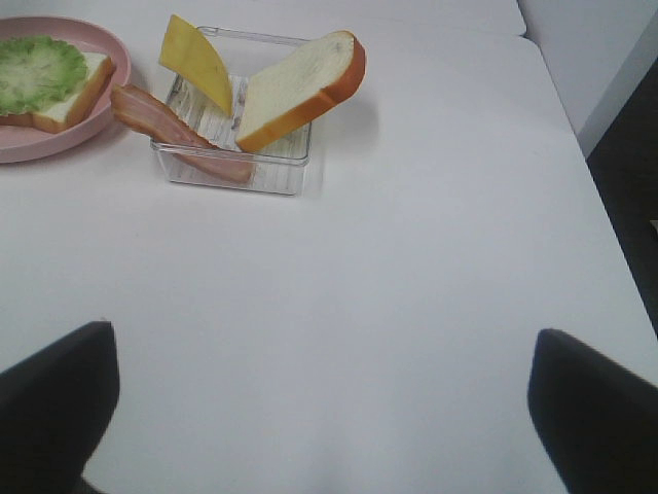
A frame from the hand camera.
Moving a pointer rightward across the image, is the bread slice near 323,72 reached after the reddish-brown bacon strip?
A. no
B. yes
B. yes
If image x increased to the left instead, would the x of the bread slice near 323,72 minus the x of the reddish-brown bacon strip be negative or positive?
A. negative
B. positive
A. negative
